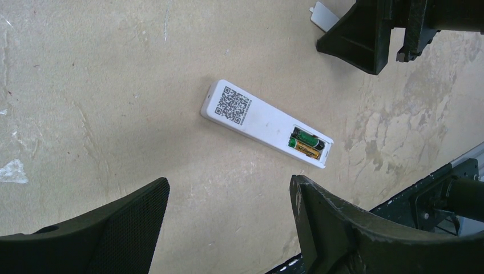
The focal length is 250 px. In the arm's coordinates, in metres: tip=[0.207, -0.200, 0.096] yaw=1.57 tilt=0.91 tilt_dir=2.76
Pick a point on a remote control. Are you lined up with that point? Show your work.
Remote control: pixel (257, 120)
Spot straight below the gripper: (196, 163)
Error right in the picture ≈ 0.050 m
Error up in the picture ≈ 0.040 m
Picture right, in the arm's axes = (cos(yaw), sin(yaw)) = (cos(1.57), sin(1.57)) = (0.001, 1.000)
Picture up, in the arm's axes = (-sin(yaw), cos(yaw)) = (-1.000, 0.001)
Move = error right * picture right + error up * picture up = 0.050 * (0.001, 1.000) + 0.040 * (-1.000, 0.001) = (-0.040, 0.050) m
New position = tip + move = (0.207, -0.200) + (-0.040, 0.050) = (0.167, -0.150) m
Distance to move = sqrt((-0.040)^2 + 0.050^2) = 0.064 m
Lined up (within 0.02 m)? 0.064 >= 0.02, so no
